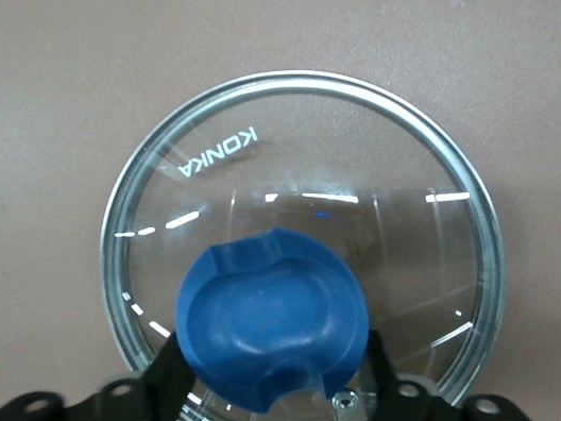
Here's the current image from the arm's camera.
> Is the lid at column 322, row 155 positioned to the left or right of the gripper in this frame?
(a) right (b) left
a
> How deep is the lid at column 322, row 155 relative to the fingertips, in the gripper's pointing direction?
1.7 cm
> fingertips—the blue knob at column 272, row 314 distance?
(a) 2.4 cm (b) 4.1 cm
b
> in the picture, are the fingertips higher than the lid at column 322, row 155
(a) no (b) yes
a
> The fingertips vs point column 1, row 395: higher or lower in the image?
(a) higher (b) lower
a
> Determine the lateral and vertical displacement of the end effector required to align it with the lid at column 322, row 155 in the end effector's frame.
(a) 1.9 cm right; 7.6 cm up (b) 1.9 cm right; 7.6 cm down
a
